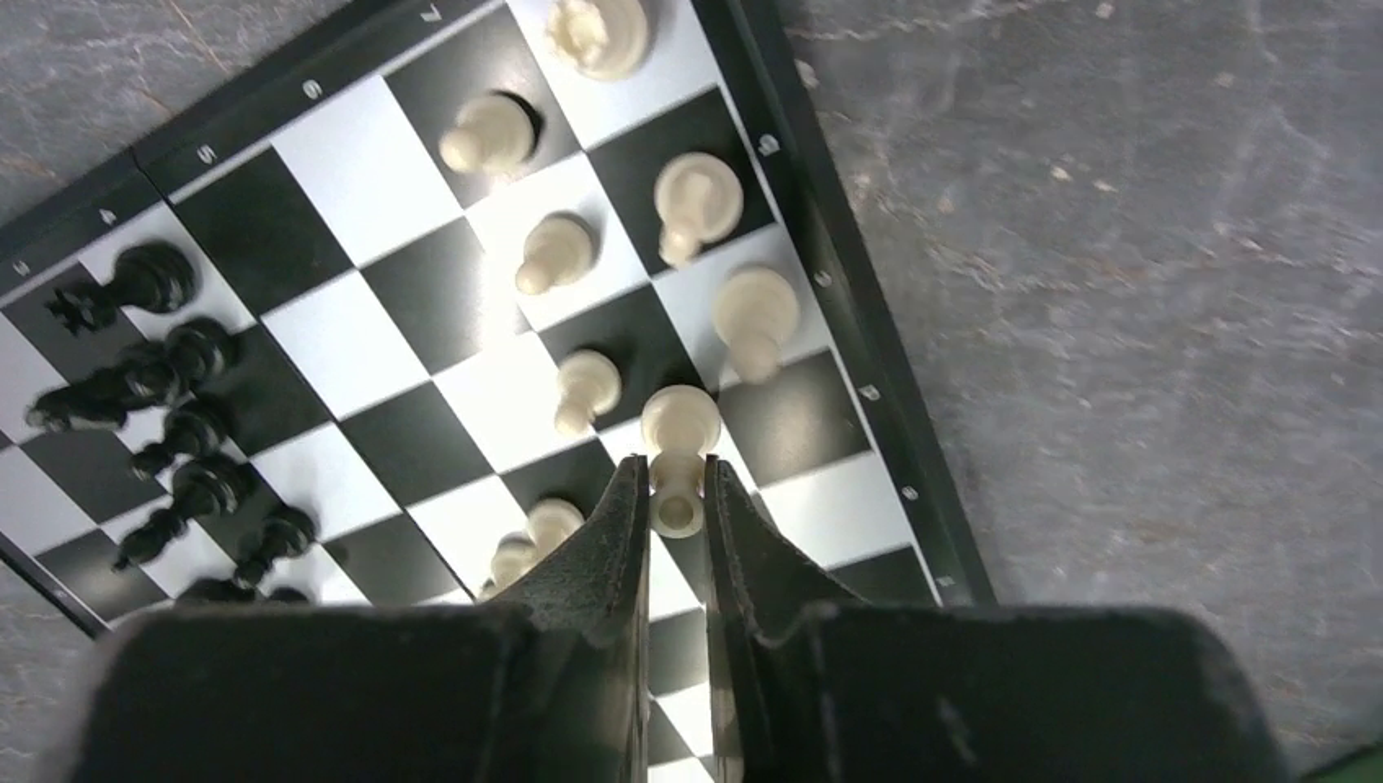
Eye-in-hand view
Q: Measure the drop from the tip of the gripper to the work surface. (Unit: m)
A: 0.047
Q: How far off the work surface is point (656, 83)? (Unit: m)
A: 0.017
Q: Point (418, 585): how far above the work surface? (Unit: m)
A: 0.017
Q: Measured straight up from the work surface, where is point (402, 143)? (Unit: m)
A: 0.016
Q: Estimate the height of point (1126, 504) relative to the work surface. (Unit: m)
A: 0.000
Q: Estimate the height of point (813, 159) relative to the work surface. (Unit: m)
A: 0.016
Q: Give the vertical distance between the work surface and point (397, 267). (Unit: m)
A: 0.017
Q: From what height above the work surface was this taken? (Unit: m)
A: 0.171
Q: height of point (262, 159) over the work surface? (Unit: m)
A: 0.016
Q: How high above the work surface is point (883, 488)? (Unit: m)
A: 0.017
